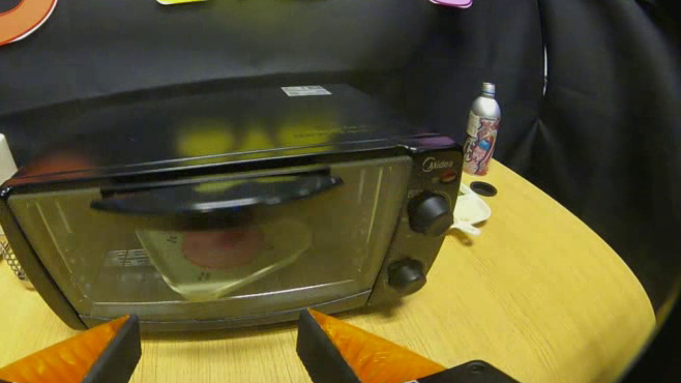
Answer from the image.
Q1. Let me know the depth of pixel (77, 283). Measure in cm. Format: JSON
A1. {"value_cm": 17.5}

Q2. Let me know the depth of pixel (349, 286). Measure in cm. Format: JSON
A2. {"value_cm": 27.1}

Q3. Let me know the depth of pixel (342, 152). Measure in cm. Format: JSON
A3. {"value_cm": 19.6}

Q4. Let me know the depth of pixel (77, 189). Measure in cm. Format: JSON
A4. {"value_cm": 14.3}

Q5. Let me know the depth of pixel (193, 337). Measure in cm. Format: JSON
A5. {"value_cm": 24.9}

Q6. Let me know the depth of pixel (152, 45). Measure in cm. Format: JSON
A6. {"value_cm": 41.6}

